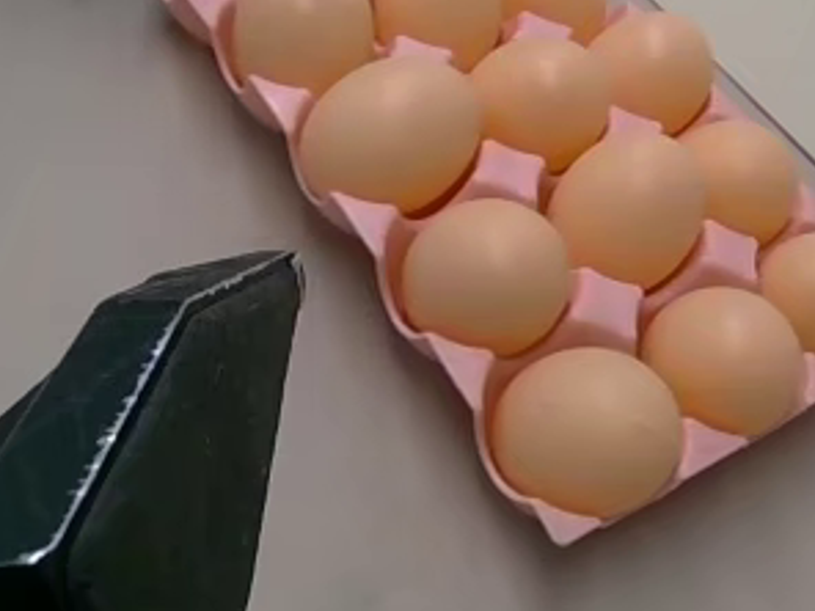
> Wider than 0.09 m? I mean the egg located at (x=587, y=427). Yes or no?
No
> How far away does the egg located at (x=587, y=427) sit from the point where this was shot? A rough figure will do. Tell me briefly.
The egg located at (x=587, y=427) is at a depth of 24 cm.
